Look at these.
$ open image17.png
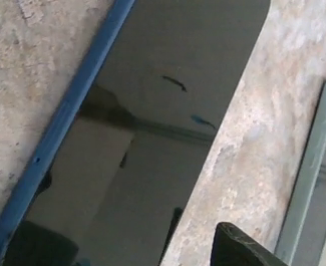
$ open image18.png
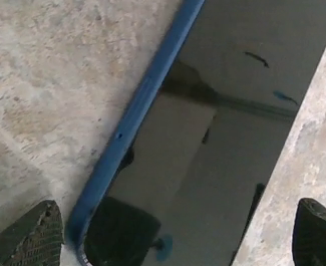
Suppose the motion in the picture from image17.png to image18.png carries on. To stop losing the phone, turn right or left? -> Right
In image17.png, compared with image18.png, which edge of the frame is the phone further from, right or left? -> Right
